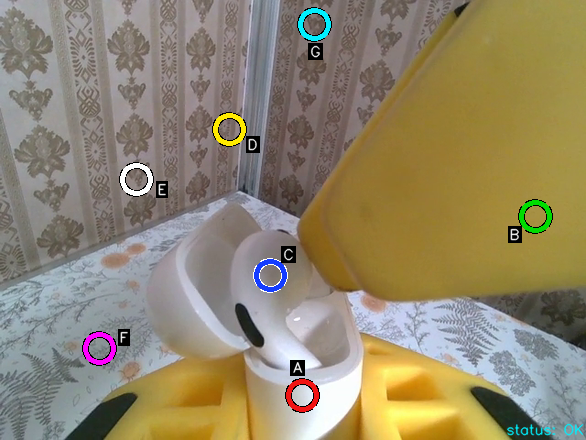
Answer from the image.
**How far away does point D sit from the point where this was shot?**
About 78 centimeters.

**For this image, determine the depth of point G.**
About 67 centimeters.

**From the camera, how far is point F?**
About 42 centimeters.

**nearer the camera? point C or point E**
Point C.

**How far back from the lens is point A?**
About 5 centimeters.

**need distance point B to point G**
About 74 centimeters.

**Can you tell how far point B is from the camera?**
About 3 centimeters.

